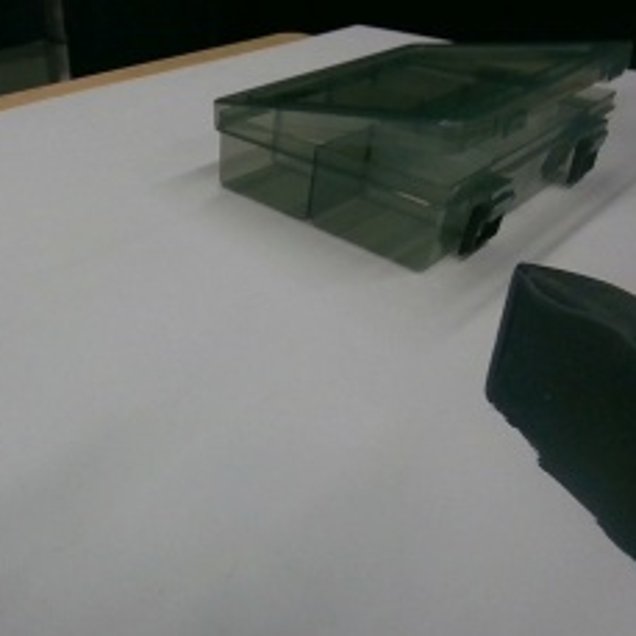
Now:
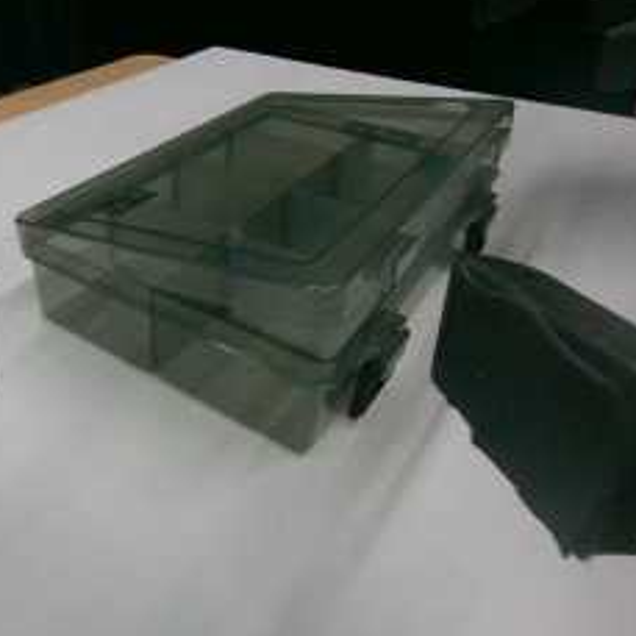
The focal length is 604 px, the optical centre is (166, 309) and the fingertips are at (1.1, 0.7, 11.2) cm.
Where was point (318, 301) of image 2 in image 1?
[445, 134]
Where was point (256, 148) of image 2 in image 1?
[396, 82]
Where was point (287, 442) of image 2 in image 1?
[409, 264]
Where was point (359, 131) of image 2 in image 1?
[489, 75]
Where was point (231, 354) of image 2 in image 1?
[377, 209]
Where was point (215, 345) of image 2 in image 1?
[363, 204]
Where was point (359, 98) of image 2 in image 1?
[491, 45]
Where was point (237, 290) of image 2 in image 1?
[377, 149]
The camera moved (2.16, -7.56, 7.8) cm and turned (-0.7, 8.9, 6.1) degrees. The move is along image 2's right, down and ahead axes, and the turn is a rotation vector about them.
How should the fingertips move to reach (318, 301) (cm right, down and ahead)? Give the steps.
In image 1: (445, 134)
Lens distortion: small
Without the rotation = (445, 134) rotated by (0.7, -8.9, -6.1) degrees = (320, 113)
Parallax in y = 113 − 301 = -188 px
Pixels from centre = 113 − 309 = -196 px
Depth = (focal length × move down − pixels from centre × move ahead) / parallax = (604 × (-7.56) − (-196) × 7.8) / (-188) = (-4566.24 − (-1528.8)) / (-188) = -3037.44 / (-188) = 16.2 cm
Right of the camera = (x − centre x) × depth / focal length = (318 − 166) × 16.2 / 604 = 4.1 cm
Down from the camera = (y − centre y) × depth / focal length = (301 − 309) × 16.2 / 604 = -0.2 cm
Offset = (right, down, depth) − fingertips = (4.1, -0.2, 16.2) − (1.1, 0.7, 11.2) = (3.0, -0.9, 5.0) cm
Would the fingertips close on that exact spot? no
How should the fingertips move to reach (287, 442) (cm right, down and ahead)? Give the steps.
In image 1: (409, 264)
Lens distortion: small
Without the rotation = (409, 264) rotated by (0.7, -8.9, -6.1) degrees = (300, 239)
Parallax in y = 239 − 442 = -203 px
Pixels from centre = 239 − 309 = -70 px
Depth = (focal length × move down − pixels from centre × move ahead) / parallax = (604 × (-7.56) − (-70) × 7.8) / (-203) = (-4566.24 − (-546)) / (-203) = -4020.24 / (-203) = 19.8 cm
Right of the camera = (x − centre x) × depth / focal length = (287 − 166) × 19.8 / 604 = 4.0 cm
Down from the camera = (y − centre y) × depth / focal length = (442 − 309) × 19.8 / 604 = 4.4 cm
Offset = (right, down, depth) − fingertips = (4.0, 4.4, 19.8) − (1.1, 0.7, 11.2) = (2.9, 3.7, 8.6) cm
Would the fingertips close on that exact spot? no
